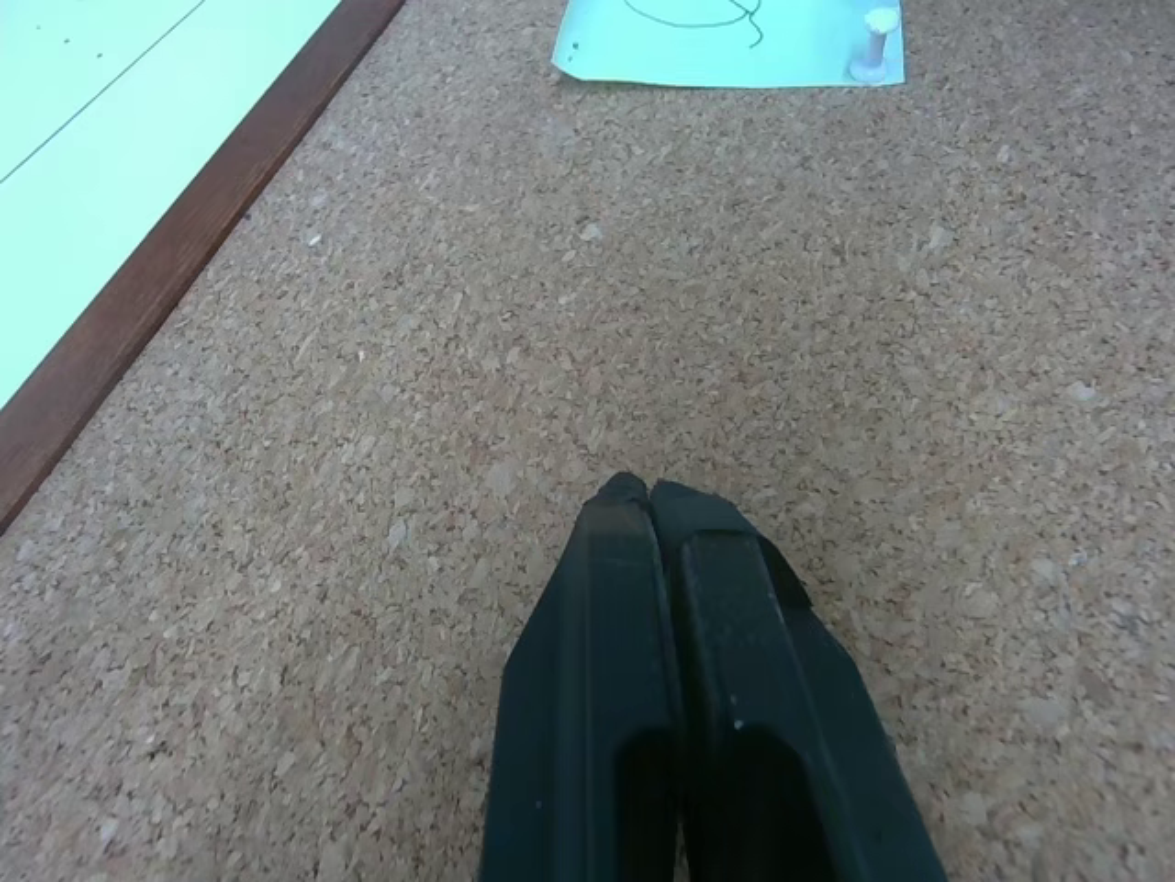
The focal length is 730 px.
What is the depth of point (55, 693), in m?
0.104
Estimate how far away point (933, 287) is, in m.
0.117
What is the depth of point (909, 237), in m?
0.123
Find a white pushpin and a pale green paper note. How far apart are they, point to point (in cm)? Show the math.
White pushpin: pixel (871, 63), depth ~ 14.7 cm
Pale green paper note: pixel (727, 45), depth ~ 15.8 cm
Offset in the image plane ~ 2.9 cm
Depth offset = 15.8 - 14.7 = 1.1 cm
Straight-line distance = sqrt(offset in the image plane**2 + depth offset**2) = sqrt(2.9**2 + 1.1**2) = 3.1 cm
